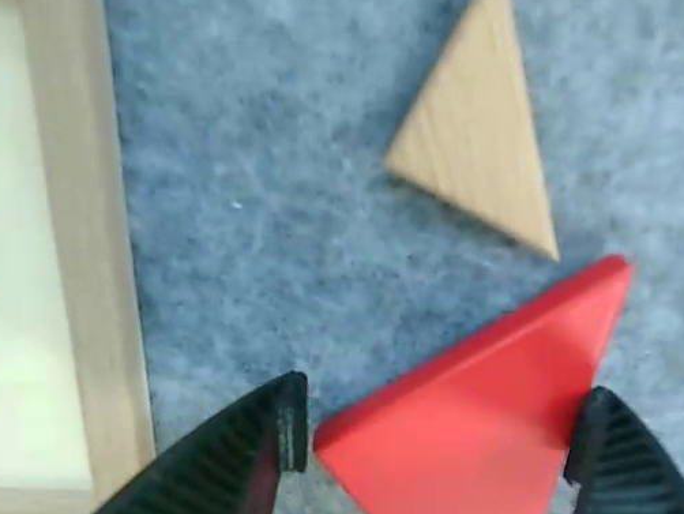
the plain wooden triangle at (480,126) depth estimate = 0.10 m
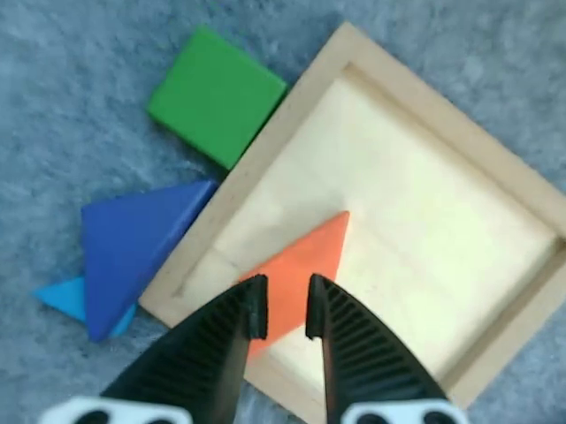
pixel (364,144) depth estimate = 0.14 m
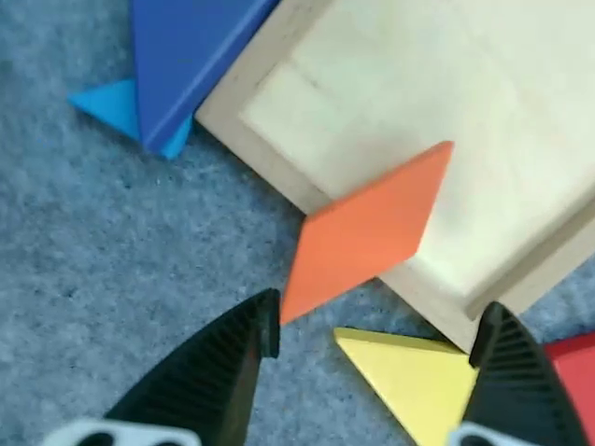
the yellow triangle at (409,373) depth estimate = 0.15 m
